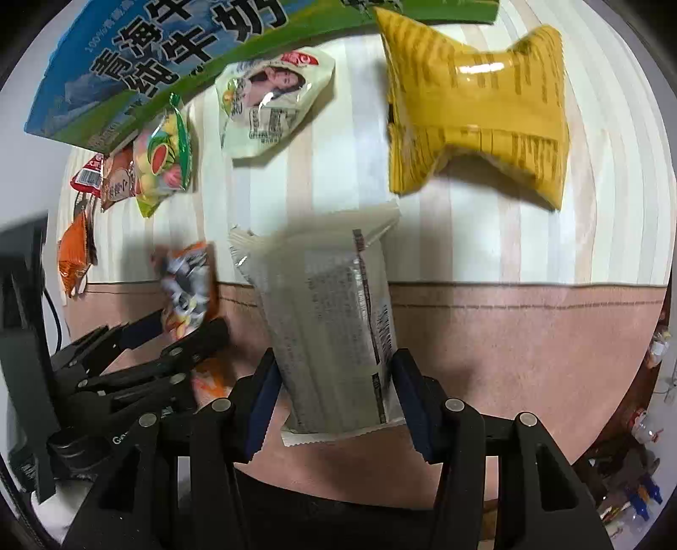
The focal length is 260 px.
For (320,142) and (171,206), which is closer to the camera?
(320,142)

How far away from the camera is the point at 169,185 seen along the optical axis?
0.16 meters

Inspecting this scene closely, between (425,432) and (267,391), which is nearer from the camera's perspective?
(425,432)

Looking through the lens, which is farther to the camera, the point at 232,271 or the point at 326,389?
the point at 232,271

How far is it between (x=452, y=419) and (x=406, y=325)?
7.2 centimetres

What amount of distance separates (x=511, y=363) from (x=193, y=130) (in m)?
0.26

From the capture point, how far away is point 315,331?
0.324 ft

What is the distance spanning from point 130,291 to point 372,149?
26.2cm

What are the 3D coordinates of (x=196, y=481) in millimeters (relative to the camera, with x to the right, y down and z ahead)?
(-32, 45, 41)

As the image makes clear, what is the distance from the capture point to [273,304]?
0.10m

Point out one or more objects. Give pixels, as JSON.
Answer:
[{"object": "milk carton", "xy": [148, 76]}]

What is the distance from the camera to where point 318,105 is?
119 millimetres

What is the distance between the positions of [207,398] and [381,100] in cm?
24.3

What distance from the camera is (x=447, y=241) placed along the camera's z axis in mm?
117

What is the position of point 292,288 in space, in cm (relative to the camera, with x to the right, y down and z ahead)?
(-1.7, 0.1, 9.7)

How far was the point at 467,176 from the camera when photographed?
0.11m

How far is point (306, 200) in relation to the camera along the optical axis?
13.1 cm

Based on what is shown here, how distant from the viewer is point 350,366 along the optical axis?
0.333ft
